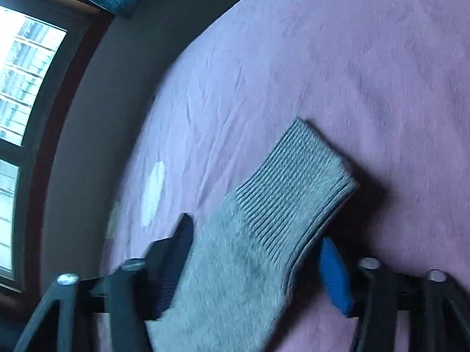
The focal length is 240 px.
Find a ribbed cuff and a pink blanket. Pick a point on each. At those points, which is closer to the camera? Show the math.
Ribbed cuff: at (290, 197), depth ≈ 11.8 cm
Pink blanket: at (424, 53), depth ≈ 9.1 cm
Comparison: 9.1 < 11.8
Answer: pink blanket
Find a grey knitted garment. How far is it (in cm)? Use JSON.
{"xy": [233, 293], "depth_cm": 13.6}
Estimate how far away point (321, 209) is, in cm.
9.6
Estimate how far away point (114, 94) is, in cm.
63.2
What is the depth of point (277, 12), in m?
0.22
